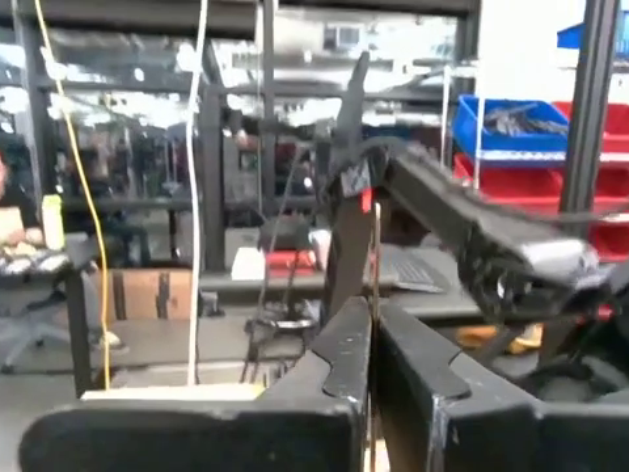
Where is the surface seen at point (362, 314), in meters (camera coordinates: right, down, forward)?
(0.010, 0.016, 0.089)

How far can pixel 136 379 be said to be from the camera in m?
2.349

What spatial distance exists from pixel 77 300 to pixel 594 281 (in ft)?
7.085

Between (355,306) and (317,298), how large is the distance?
33.64 inches

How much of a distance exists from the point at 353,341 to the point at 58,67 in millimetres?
3535

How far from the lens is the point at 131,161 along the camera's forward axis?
3.237 m

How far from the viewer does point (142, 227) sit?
3229 mm

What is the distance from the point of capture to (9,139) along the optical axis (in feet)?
9.589

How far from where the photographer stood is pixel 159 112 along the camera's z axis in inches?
127.65

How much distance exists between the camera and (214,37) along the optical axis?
319.2cm

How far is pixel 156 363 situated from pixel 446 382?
2.730 metres

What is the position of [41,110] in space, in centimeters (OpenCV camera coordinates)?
(-185.6, -84.9, 288.6)

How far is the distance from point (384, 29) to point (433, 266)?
2844mm

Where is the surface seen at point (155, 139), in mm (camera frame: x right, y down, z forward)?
(-1219, -736, 3259)

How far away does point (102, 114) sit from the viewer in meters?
3.149

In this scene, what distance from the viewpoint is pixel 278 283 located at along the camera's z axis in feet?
2.996

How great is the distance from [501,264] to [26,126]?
3408 millimetres

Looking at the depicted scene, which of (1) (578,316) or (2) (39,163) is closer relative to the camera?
(1) (578,316)

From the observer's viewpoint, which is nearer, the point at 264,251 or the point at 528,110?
the point at 264,251

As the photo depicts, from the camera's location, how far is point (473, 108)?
2281mm

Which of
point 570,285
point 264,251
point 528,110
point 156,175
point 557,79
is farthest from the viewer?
point 156,175

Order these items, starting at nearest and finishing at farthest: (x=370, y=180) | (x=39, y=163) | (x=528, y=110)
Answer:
(x=370, y=180) → (x=528, y=110) → (x=39, y=163)

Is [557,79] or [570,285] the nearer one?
[570,285]
